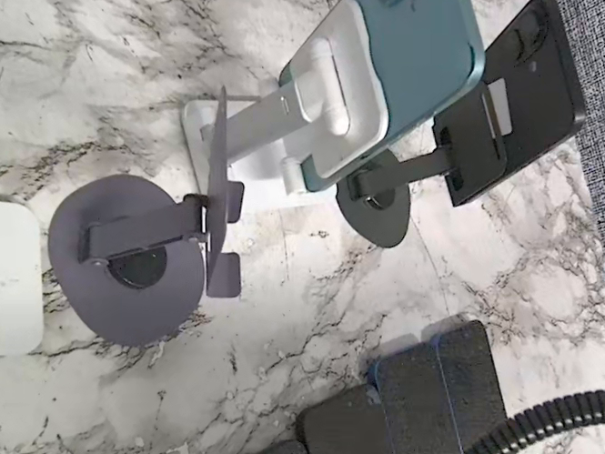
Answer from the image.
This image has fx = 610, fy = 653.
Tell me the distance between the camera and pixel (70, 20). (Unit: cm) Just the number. 33.8
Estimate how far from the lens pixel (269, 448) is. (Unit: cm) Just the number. 33.2
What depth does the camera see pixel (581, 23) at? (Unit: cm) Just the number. 80.2
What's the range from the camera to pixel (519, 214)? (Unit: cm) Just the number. 60.8
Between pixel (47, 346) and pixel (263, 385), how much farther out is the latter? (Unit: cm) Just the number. 7.4
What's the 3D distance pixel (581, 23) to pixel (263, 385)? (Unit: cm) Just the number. 66.3
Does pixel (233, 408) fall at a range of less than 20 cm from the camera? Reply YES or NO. NO.
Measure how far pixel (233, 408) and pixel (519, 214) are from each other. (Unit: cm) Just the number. 38.5
